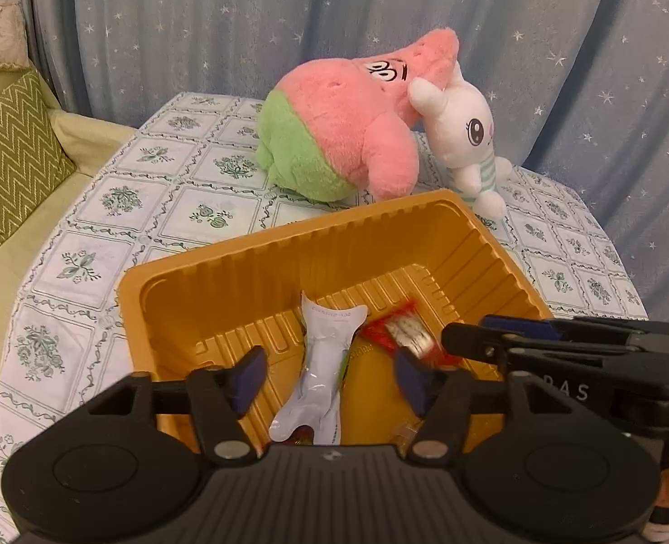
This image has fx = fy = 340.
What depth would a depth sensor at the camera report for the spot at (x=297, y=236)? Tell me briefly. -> Roughly 21 centimeters from the viewpoint.
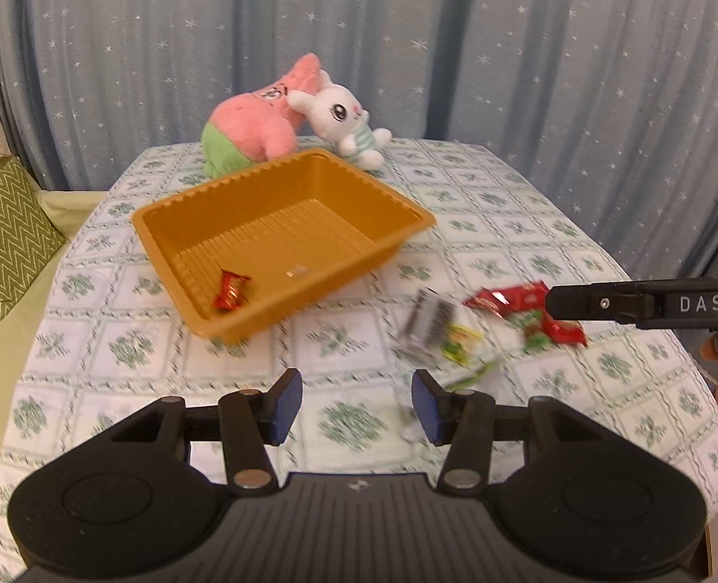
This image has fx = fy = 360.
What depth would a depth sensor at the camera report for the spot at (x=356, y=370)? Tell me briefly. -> Roughly 31 centimeters from the viewpoint.
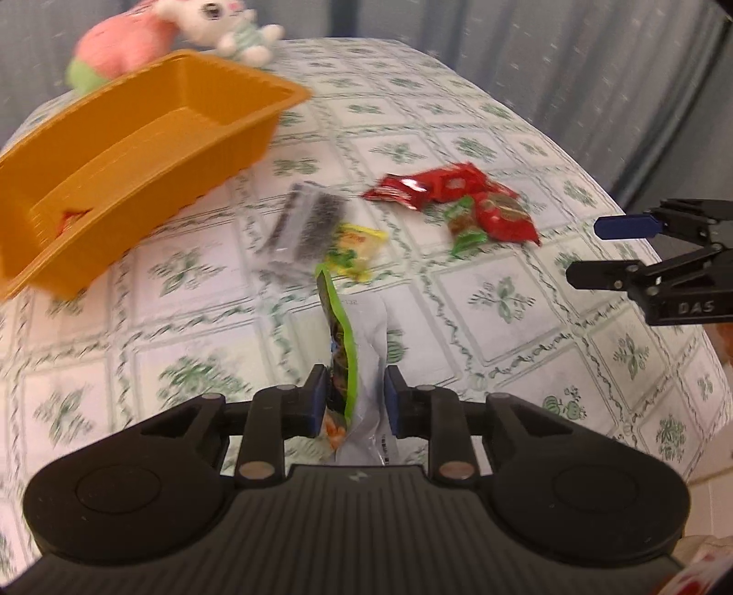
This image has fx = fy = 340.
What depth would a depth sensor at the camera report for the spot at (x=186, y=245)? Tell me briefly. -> Roughly 22 centimeters from the viewpoint.
